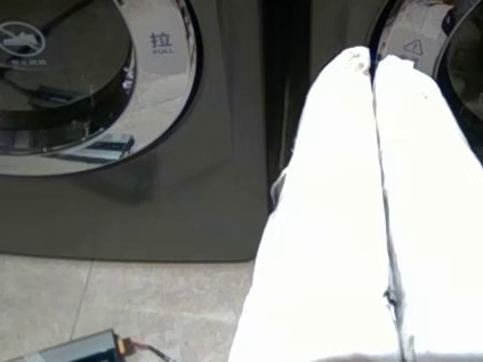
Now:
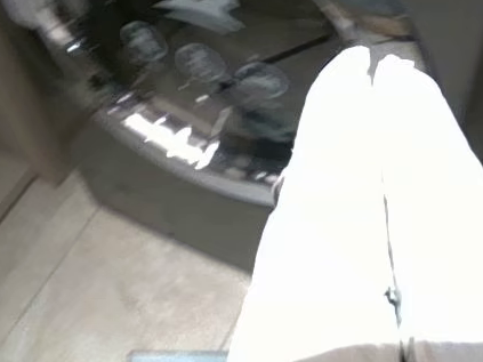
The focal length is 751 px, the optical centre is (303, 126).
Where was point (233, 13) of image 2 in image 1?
out of view
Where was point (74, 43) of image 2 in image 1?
out of view
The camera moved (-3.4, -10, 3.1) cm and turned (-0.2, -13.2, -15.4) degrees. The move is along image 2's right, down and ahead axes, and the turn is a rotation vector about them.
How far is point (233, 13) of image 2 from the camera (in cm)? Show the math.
Match in image 1: out of view, so can't triangulate
Depth ≈ 75.9 cm
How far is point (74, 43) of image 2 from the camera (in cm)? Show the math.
Match in image 1: out of view, so can't triangulate
Depth ≈ 92.9 cm
